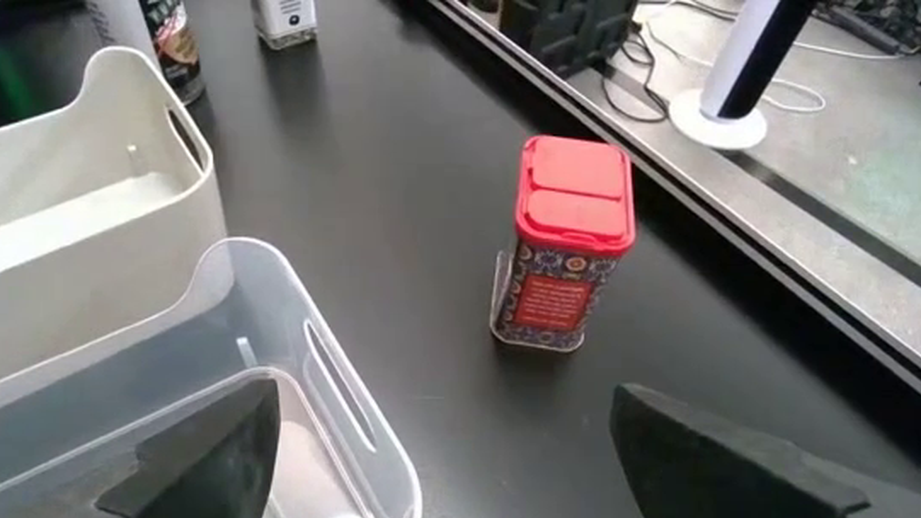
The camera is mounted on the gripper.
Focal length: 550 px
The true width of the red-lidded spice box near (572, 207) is 4.1 cm.
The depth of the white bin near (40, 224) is 32.8 cm.
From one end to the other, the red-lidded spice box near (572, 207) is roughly 9.7 cm.
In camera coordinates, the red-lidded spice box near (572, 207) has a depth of 22.4 cm.
